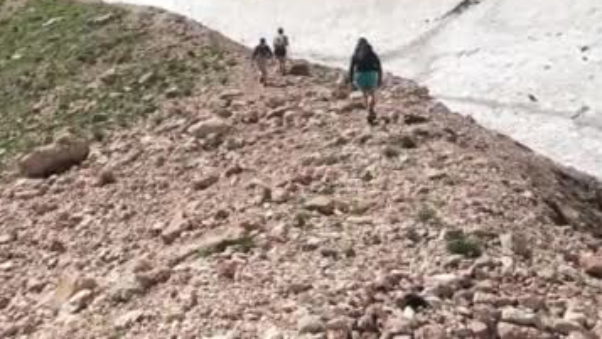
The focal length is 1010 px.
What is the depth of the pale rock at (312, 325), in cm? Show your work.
Edges: (296, 325), (325, 325)
Physical size ≈ 33.9 cm
Apparent size = 325 - 296 = 29 px
Distance from the camera = focal length · physical size / apparent size = 1010 · 33.9 / 29 = 1180.7 cm
